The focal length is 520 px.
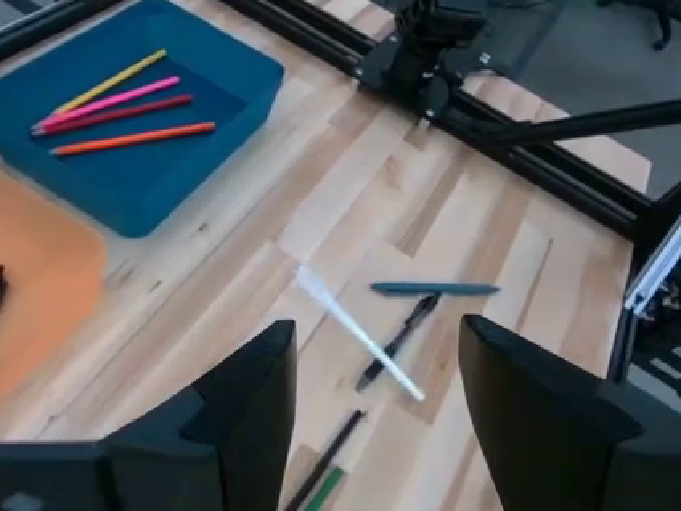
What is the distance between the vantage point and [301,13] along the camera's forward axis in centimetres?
74.2

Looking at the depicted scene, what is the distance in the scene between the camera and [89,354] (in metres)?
0.414

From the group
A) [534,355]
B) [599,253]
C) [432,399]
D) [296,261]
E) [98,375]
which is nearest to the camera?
[534,355]

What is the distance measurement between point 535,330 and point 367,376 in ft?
0.665

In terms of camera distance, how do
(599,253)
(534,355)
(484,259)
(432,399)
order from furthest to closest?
(599,253) → (484,259) → (432,399) → (534,355)

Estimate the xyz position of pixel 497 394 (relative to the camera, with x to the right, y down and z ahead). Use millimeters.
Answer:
(26, 23, 87)

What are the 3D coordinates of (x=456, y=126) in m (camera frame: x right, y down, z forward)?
(0.152, -0.170, 0.684)

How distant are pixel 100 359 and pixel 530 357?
405 mm

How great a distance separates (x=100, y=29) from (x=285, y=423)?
0.577 metres

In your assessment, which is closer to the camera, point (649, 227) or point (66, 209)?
point (66, 209)

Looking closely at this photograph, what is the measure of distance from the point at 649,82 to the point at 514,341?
3124 mm

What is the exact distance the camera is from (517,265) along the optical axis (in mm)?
595

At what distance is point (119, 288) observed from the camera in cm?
45.2

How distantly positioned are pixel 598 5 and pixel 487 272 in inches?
123.62

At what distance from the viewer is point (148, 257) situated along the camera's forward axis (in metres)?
0.476

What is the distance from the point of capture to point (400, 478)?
429 mm

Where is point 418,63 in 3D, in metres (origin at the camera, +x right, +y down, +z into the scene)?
(0.098, -0.241, 0.652)

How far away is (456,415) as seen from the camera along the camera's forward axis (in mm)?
473

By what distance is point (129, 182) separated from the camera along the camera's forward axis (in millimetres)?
513

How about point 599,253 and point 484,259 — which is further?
point 599,253

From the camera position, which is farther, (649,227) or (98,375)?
(649,227)

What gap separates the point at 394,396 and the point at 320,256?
0.509 ft

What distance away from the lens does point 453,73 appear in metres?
0.684
